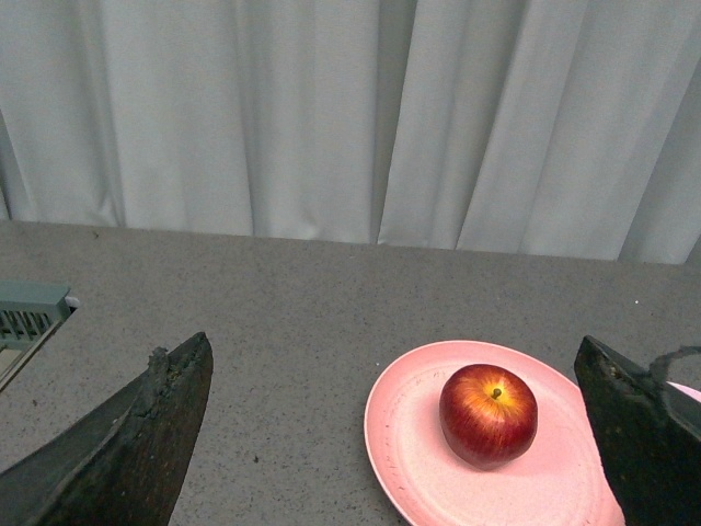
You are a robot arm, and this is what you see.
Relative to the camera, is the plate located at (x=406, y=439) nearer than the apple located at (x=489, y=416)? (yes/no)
no
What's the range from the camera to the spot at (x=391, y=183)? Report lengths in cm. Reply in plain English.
Relative to the camera, the spot at (x=391, y=183) sits at a depth of 63.5 cm.
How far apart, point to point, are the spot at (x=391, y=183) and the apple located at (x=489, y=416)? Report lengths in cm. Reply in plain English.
The distance separating the spot at (x=391, y=183) and the apple located at (x=489, y=416) is roughly 38.2 cm.
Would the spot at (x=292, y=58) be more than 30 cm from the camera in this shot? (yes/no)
yes
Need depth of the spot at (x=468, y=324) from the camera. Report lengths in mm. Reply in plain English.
The estimated depth of the spot at (x=468, y=324) from the camera is 550 mm.
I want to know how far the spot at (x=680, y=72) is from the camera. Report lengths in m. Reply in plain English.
Along the camera's viewing axis, the spot at (x=680, y=72) is 0.556 m out.
